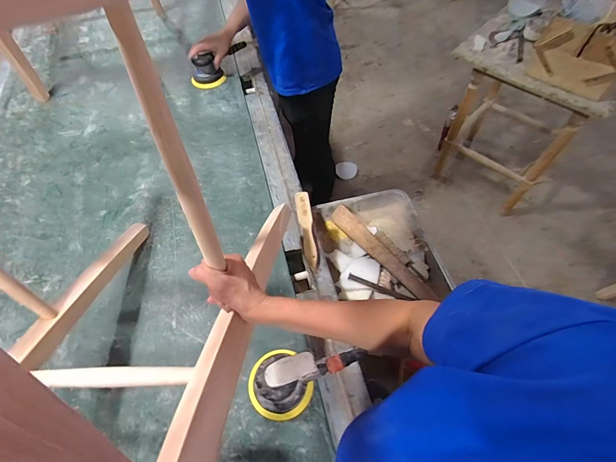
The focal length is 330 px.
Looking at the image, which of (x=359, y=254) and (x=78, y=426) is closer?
(x=78, y=426)

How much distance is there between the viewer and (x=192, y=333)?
676 millimetres

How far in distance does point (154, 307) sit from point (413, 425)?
2.047 ft

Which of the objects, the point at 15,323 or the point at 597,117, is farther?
the point at 597,117

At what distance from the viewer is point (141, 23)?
1315 mm

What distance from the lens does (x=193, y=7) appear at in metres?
1.362

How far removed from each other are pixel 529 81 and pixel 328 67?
65.0 centimetres

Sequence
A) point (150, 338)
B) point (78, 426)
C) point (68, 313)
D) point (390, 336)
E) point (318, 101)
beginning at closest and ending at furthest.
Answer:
point (78, 426), point (390, 336), point (68, 313), point (150, 338), point (318, 101)

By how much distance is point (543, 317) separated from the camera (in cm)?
20.3

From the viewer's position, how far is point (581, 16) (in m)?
0.950

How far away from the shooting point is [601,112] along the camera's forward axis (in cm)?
101.6

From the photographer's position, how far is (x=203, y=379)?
15.13 inches

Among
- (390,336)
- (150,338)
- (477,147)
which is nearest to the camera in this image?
(390,336)

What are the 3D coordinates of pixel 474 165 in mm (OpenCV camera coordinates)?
(839, -330, 1671)

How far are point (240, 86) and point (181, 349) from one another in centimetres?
81.7

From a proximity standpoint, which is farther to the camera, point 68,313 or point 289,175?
point 289,175

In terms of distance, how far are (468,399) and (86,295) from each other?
632mm

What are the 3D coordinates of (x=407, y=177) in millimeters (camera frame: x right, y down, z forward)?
(512, -277, 1713)

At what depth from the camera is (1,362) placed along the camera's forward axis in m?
0.157

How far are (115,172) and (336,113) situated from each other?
1.350 meters

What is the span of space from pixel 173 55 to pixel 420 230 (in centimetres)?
105.0

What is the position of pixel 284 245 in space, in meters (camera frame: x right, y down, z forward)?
(-0.055, 0.035, 0.781)

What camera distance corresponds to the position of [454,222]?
1597mm
